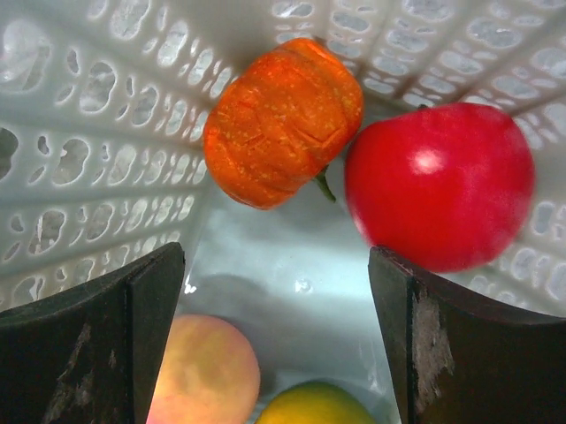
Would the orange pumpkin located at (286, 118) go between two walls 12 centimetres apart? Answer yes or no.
yes

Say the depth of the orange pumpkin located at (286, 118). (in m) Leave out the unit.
0.135

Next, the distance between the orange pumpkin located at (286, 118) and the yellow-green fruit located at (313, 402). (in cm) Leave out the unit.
14.8

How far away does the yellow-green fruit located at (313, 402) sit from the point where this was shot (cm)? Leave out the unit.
18.4

